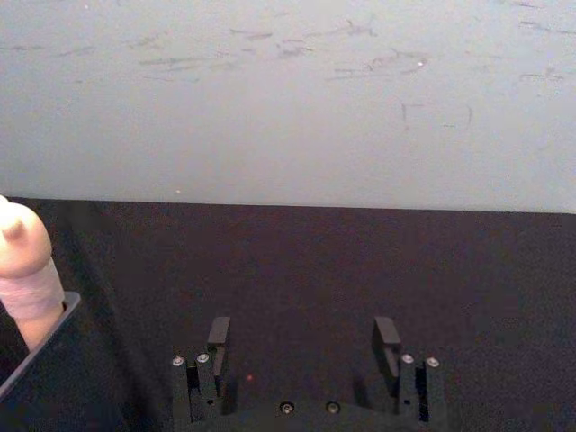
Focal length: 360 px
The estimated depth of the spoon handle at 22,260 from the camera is 9.9 centimeters.
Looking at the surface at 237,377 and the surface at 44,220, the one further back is the surface at 44,220.
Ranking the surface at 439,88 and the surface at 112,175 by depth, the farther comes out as the surface at 112,175.
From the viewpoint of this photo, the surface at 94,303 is 28.9 centimeters away.
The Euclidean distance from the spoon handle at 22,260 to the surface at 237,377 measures 17.2 centimeters.
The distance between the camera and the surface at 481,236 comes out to 34.8 centimeters.
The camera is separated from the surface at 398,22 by 30.9 centimeters.
